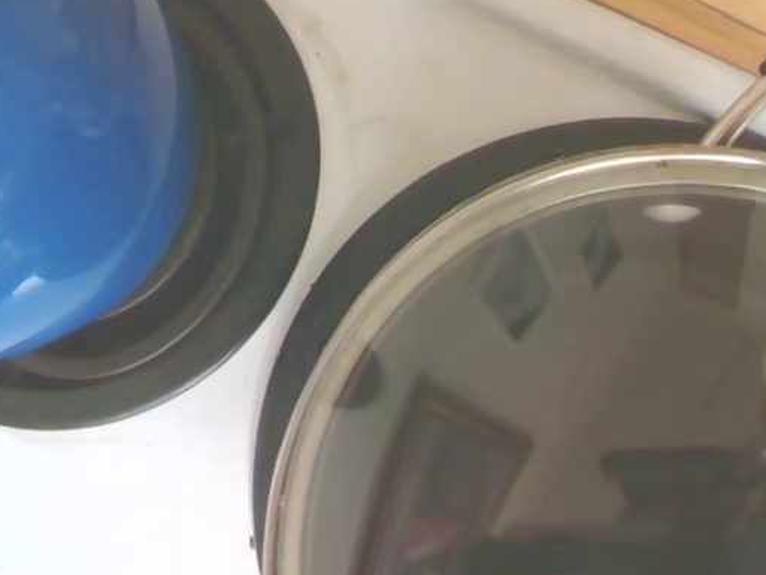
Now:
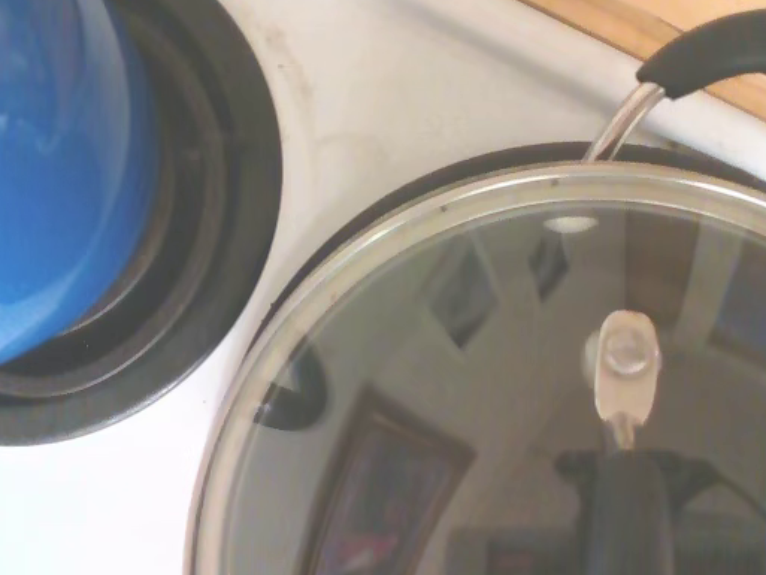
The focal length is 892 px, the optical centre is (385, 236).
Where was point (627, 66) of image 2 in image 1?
[658, 43]
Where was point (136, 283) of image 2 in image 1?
[179, 264]
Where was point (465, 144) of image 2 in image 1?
[501, 123]
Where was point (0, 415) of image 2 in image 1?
[47, 398]
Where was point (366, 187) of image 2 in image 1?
[404, 167]
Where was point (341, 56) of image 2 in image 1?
[376, 40]
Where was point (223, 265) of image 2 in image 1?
[264, 246]
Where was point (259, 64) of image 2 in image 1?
[296, 51]
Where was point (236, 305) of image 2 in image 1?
[277, 285]
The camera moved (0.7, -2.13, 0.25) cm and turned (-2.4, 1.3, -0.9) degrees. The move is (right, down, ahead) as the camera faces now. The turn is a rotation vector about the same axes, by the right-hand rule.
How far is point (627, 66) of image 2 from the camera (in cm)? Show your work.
Match in image 1: (658, 43)
Lens distortion: small
Corrected for the turn = (658, 43) rotated by (2.4, -1.3, 0.9) degrees = (642, 9)
Parallax in y = 9 - 66 = -57 px
Pixels from centre = 9 - 236 = -227 px
Depth = (focal length × move down - pixels from centre × move ahead) / parallax = (892 × (-2.13) - (-227) × 0.25) / (-57) = (-1899.96 - (-56.75)) / (-57) = -1843.21 / (-57) = 32.3 cm
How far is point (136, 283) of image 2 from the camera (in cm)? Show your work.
Match in image 1: (179, 264)
Lens distortion: small
Corrected for the turn = (179, 264) rotated by (2.4, -1.3, 0.9) degrees = (158, 223)
Parallax in y = 223 - 283 = -60 px
Pixels from centre = 223 - 236 = -13 px
Depth = (focal length × move down - pixels from centre × move ahead) / parallax = (892 × (-2.13) - (-13) × 0.25) / (-60) = (-1899.96 - (-3.25)) / (-60) = -1896.71 / (-60) = 31.6 cm
